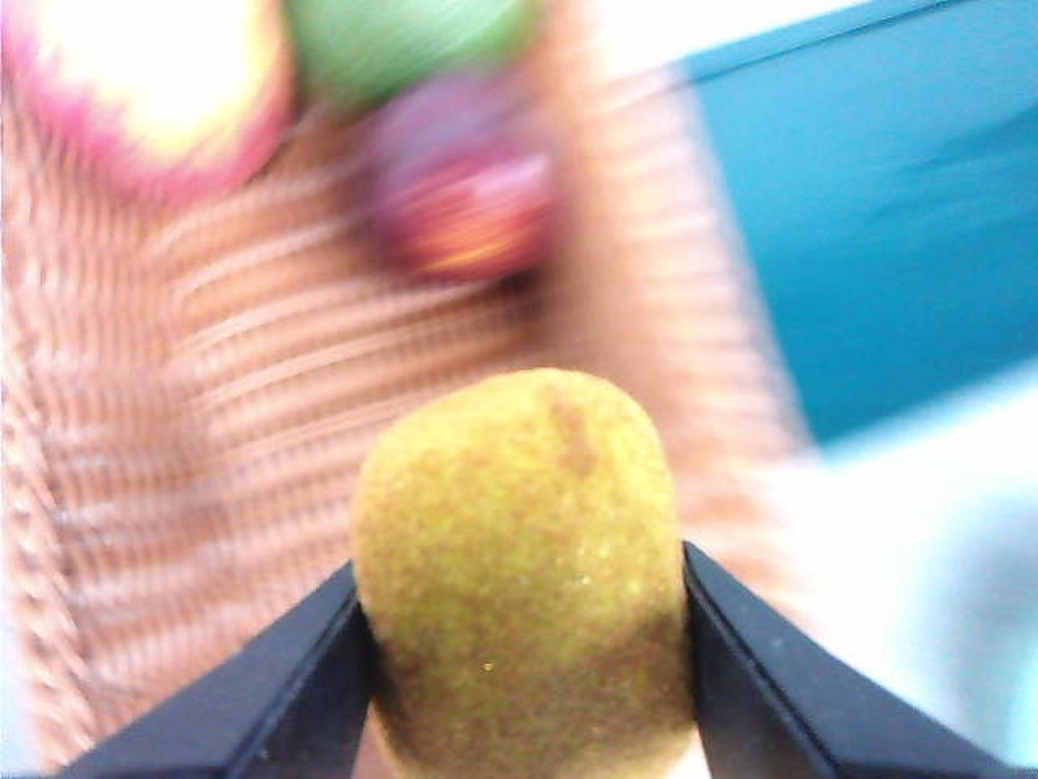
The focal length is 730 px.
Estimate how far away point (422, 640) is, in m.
0.094
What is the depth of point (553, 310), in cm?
25.2
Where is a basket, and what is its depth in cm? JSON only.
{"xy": [211, 357], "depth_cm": 24.5}
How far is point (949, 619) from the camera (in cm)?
25.4
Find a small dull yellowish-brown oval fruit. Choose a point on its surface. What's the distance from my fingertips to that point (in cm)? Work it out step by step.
Where the fingertips would meet: pixel (537, 567), depth ≈ 12.3 cm
Small dull yellowish-brown oval fruit: pixel (521, 585), depth ≈ 9.1 cm
Ahead = object depth - fingertip depth = 9.1 - 12.3 = -3.2 cm
Right of the fingertips ≈ -0.2 cm
Down from the fingertips ≈ -0.5 cm
Straight-line distance = √(ahead² + right² + down²) = √((-3.2)² + (-0.2)² + (-0.5)²) = 3.2 cm
